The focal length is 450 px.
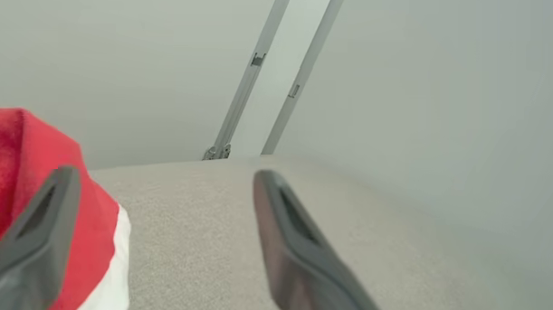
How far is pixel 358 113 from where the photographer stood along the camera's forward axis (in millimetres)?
987

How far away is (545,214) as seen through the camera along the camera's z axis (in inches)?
32.26

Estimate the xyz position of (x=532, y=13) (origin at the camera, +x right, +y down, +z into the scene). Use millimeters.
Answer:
(411, -233, 826)

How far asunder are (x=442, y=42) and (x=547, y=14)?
0.532ft

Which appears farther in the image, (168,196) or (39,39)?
(39,39)

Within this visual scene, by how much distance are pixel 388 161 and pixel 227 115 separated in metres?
0.483

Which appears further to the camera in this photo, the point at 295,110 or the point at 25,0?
the point at 295,110

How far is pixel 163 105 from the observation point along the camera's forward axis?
1.009m

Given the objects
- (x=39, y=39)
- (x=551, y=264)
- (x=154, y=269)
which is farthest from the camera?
(x=551, y=264)

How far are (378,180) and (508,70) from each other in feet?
0.962

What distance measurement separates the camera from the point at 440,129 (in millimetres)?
911

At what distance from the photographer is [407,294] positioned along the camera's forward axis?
1.730 ft

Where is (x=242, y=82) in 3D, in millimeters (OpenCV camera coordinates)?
(-96, -199, 1232)

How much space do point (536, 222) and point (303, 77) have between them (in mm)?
521

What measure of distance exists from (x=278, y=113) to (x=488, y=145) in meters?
0.447

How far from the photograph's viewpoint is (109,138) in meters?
0.907

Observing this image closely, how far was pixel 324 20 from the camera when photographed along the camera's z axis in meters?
1.040

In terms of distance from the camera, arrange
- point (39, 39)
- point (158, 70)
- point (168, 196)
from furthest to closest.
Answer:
point (158, 70) > point (39, 39) > point (168, 196)

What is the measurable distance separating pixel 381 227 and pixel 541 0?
467 mm

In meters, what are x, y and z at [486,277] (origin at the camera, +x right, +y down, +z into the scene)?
(0.285, 0.170, 0.689)

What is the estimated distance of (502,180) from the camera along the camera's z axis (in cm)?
85.0

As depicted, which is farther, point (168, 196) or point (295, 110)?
point (295, 110)

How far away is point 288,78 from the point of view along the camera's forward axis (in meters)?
1.118
